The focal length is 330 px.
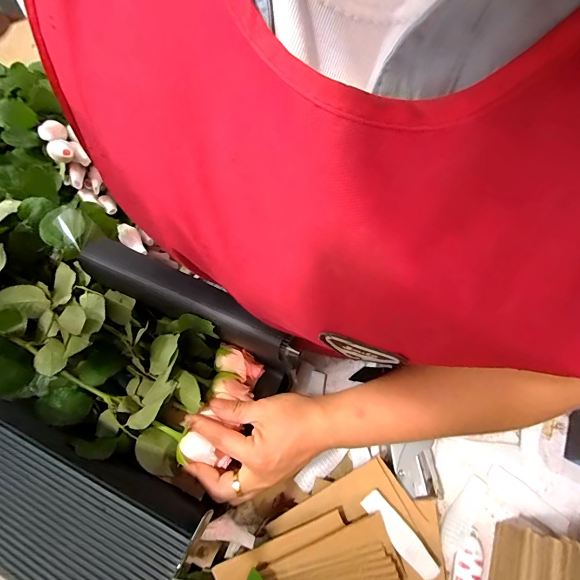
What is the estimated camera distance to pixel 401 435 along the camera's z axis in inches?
10.96

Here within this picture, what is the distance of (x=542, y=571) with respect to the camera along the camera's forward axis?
0.946 feet

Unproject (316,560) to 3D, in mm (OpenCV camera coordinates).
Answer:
(26, 266, 323)

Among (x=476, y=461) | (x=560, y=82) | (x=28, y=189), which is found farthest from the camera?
(x=28, y=189)

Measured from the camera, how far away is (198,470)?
0.291 m

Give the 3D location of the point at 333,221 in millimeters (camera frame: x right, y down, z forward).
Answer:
(15, -24, 113)

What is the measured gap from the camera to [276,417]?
0.290m

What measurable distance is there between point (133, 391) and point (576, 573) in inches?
16.04

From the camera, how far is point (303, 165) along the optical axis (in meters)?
0.110

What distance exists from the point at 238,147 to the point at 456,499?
1.439ft

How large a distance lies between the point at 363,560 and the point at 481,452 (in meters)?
0.186

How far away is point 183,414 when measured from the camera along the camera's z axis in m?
0.337

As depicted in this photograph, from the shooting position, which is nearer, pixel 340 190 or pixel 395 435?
pixel 340 190

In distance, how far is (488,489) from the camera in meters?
0.376

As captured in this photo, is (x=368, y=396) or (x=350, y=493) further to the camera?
(x=350, y=493)

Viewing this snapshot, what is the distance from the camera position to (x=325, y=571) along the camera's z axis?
0.319 m

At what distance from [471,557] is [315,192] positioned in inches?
17.13

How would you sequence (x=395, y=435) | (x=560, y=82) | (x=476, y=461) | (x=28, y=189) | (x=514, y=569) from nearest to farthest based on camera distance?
(x=560, y=82)
(x=395, y=435)
(x=514, y=569)
(x=476, y=461)
(x=28, y=189)

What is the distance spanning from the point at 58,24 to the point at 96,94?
0.095ft

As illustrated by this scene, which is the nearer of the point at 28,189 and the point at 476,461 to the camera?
the point at 476,461

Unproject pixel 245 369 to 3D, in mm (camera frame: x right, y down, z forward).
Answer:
(-44, 79, 326)

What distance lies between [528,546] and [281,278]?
0.379 meters

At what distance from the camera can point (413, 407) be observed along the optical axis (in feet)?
0.872
